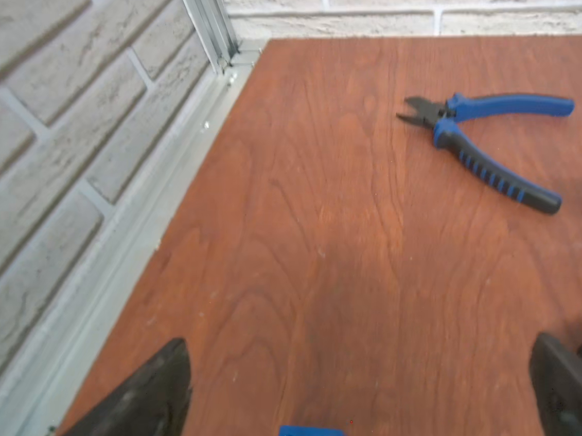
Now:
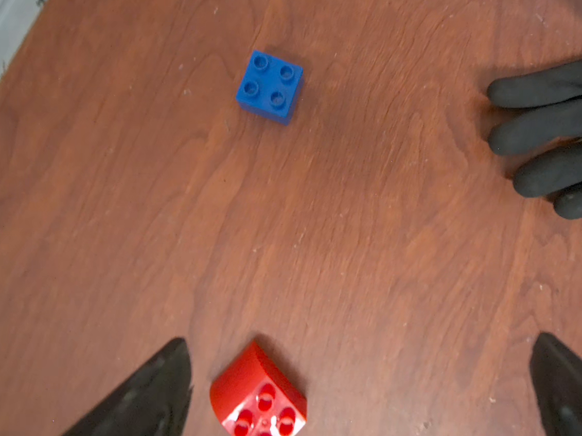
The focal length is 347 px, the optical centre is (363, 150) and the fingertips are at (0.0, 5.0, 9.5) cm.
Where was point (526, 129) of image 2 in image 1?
out of view
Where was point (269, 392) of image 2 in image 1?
out of view
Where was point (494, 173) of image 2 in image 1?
out of view
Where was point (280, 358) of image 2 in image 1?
out of view
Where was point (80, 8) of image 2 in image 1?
[87, 431]
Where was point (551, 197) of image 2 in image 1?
out of view
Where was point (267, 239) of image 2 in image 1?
out of view
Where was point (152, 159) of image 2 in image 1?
out of view
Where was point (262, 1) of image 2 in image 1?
[283, 345]
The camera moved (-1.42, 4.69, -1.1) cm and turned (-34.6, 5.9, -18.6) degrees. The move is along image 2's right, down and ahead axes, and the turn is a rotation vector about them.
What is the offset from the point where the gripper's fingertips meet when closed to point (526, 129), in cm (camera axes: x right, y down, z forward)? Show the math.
Same point in image 1: out of view, so can't triangulate
Depth by eye ~ 22.1 cm
Right of the camera = (x - centre x) * depth / focal length = (526 - 363) * 22.1 / 347 = 10.4 cm
Down from the camera = (y - centre y) * depth / focal length = (129 - 150) * 22.1 / 347 = -1.3 cm
From the fingertips = (right, down, depth) - fingertips = (10.4, -1.3, 22.1) - (0.0, 5.0, 9.5) = (10.4, -6.3, 12.6) cm
Between the fingers? no
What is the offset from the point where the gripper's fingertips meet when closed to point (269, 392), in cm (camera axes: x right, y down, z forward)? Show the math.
Same point in image 1: out of view, so can't triangulate
Depth by eye ~ 18.5 cm
Right of the camera ~ -5.0 cm
Down from the camera ~ 12.1 cm
From the fingertips = (right, down, depth) - fingertips = (-5.0, 12.1, 18.5) - (0.0, 5.0, 9.5) = (-5.0, 7.1, 9.0) cm
Between the fingers? no
